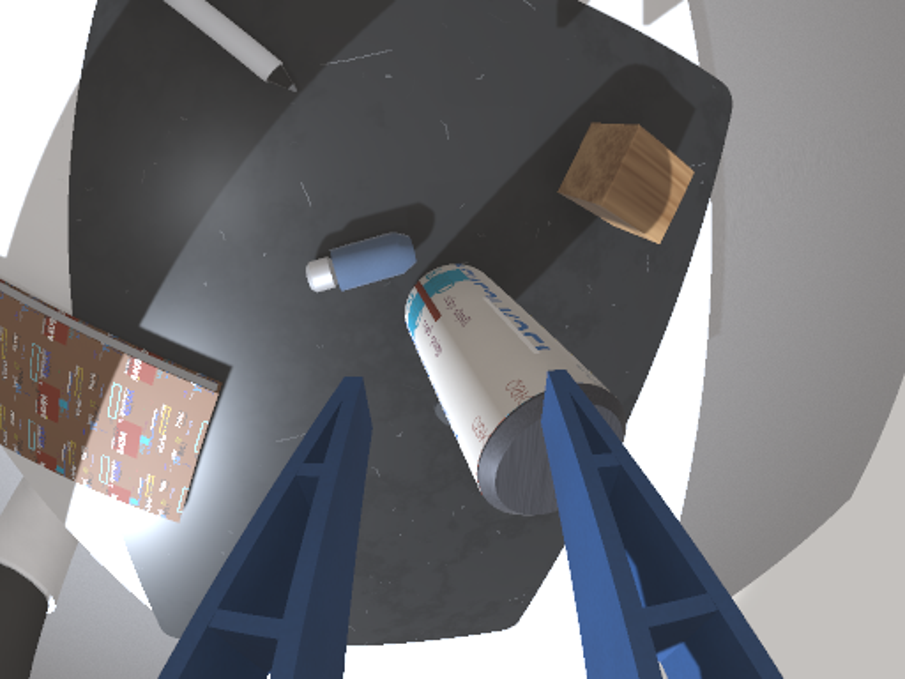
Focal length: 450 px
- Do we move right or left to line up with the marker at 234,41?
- left
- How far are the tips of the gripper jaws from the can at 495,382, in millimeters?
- 41mm
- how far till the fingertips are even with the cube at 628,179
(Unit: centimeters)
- 12.9cm
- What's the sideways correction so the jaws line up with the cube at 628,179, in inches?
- 3.4in right
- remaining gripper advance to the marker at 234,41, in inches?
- 4.9in
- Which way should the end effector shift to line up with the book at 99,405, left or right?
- left
